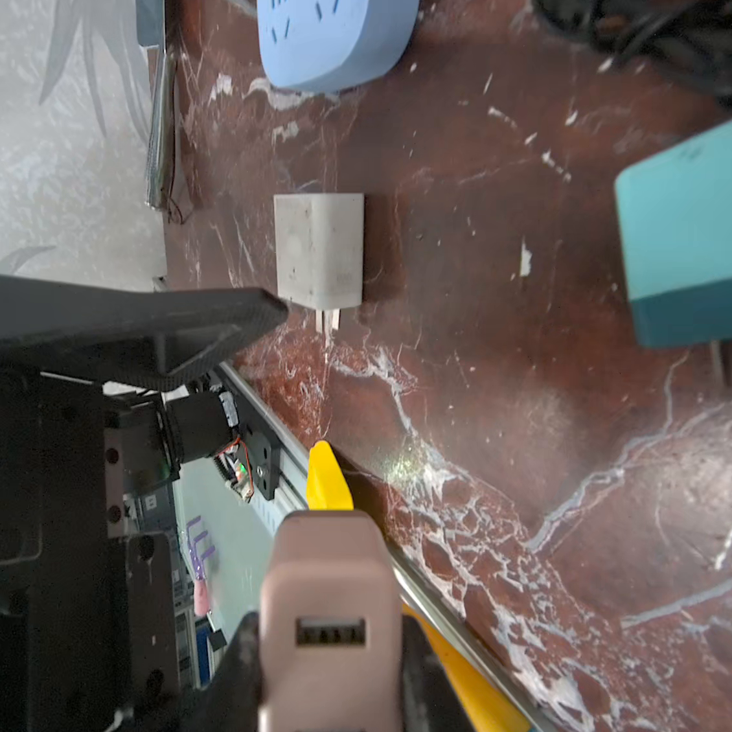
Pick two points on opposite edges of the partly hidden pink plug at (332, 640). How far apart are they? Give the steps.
Real span ≈ 2.5 cm
Edge pixels: (258, 640), (401, 640)
Span in the image = 401 − 258 = 143 px
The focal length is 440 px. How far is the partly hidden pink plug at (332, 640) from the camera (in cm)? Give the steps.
Distance from the camera = focal length × real span ÷ span in the image = 440 × 2.5 ÷ 143 = 7.7 cm
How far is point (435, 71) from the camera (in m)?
0.183
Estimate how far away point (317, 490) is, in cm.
31.7
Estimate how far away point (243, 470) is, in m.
0.455
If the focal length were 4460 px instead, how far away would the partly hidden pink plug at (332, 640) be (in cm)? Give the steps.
Distance from the camera = focal length × real span ÷ span in the image = 4460 × 2.5 ÷ 143 = 78.0 cm
